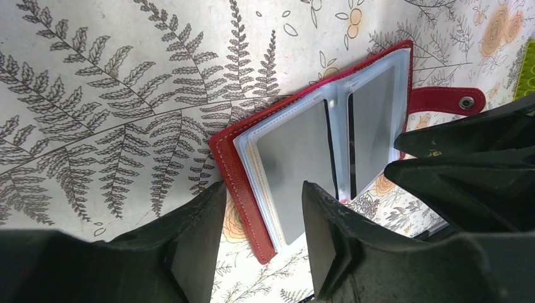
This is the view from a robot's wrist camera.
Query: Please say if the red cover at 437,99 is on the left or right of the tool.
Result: right
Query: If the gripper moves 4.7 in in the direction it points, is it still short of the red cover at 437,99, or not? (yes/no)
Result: no
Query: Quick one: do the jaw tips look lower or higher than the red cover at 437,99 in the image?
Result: lower
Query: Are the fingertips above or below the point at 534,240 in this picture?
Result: above
